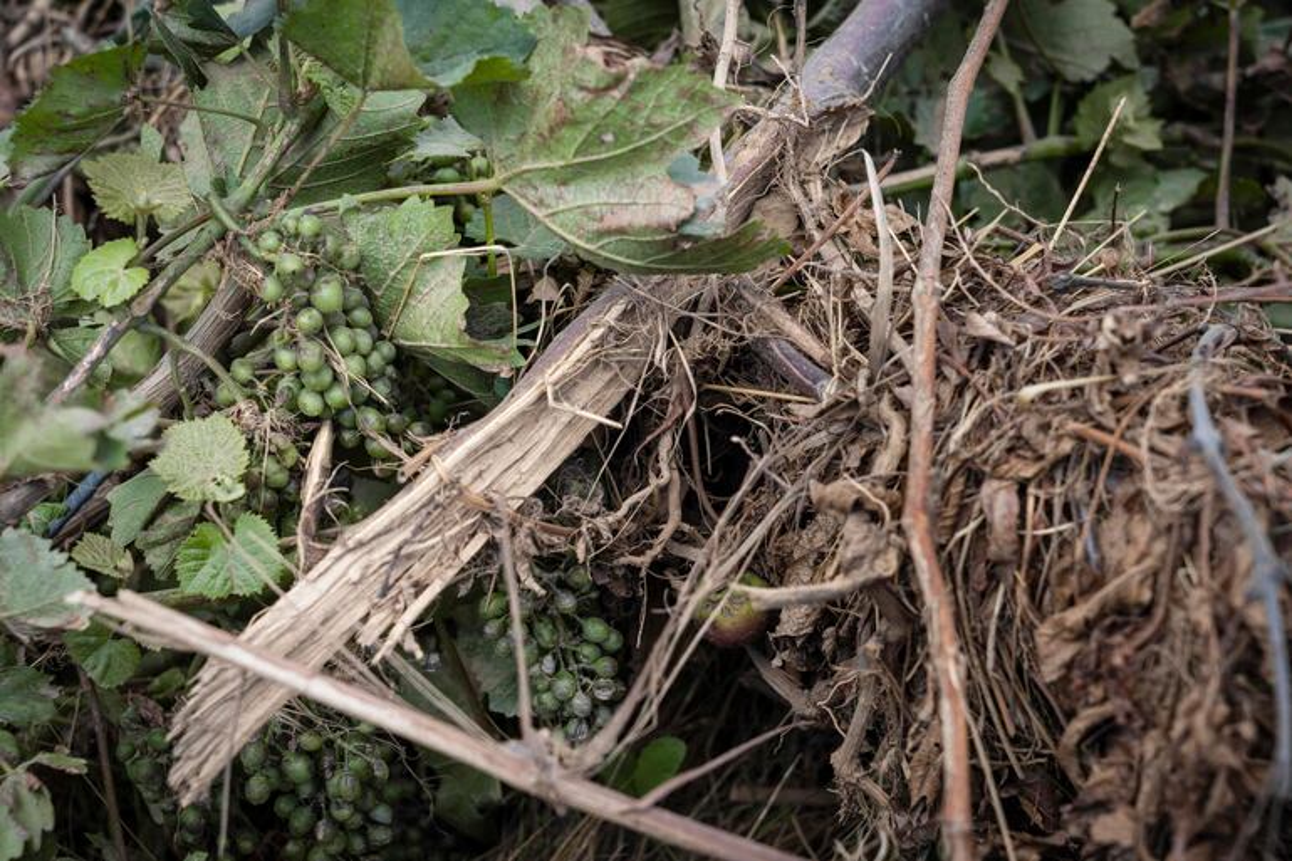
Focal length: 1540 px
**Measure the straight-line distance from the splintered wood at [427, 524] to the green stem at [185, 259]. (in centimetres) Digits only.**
16.4

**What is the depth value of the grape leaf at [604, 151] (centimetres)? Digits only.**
67.2

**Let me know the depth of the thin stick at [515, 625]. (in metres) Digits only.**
0.628

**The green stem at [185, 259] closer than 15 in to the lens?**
no

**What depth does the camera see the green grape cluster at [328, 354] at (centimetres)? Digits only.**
68.9

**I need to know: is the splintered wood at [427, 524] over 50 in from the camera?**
no

